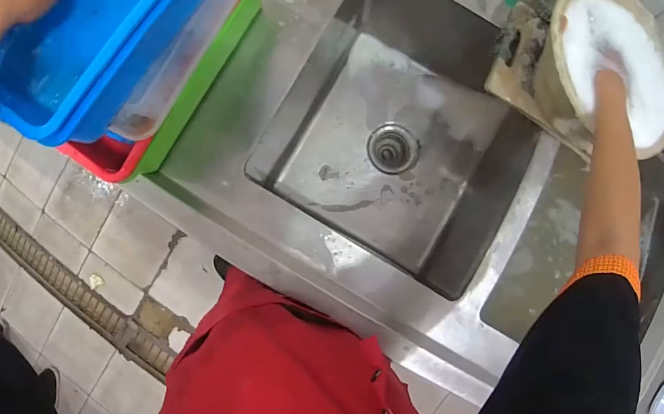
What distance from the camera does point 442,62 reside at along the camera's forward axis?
948 mm

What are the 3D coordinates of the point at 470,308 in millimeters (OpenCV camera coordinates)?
(229, 163, 632)

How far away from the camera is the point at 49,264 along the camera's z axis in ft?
4.85

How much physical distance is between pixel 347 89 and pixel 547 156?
0.50 m

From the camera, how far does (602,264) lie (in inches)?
12.69

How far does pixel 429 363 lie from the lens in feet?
2.00

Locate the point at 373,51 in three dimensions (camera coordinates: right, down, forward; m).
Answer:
(0.110, -0.370, 0.947)

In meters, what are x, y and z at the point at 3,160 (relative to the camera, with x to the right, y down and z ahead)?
(-1.475, -0.199, 1.437)

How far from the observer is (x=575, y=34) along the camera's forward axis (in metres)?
0.46

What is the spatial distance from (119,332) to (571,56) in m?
1.72

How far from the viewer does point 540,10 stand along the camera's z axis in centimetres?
61.9

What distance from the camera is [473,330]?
2.054 ft

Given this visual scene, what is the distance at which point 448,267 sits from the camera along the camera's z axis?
0.87 meters

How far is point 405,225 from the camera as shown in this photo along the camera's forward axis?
944 millimetres

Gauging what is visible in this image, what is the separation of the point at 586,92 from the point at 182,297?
142.1cm
